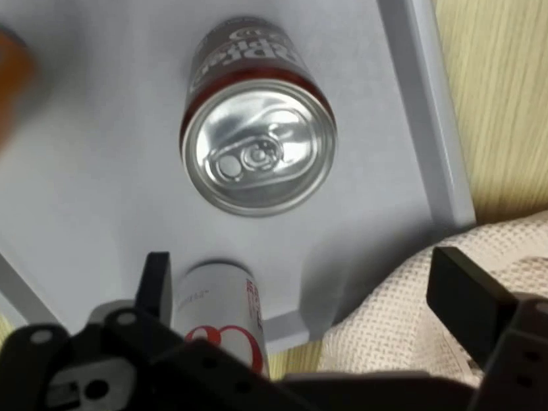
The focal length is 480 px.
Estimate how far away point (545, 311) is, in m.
0.109
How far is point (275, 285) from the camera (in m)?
0.334
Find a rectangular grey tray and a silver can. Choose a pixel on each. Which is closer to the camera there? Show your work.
Rectangular grey tray: at (83, 201), depth ≈ 29.7 cm
Silver can: at (259, 128), depth ≈ 16.4 cm
Compare the depths: 16.4 < 29.7
Closer: silver can
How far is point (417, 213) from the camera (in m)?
0.303
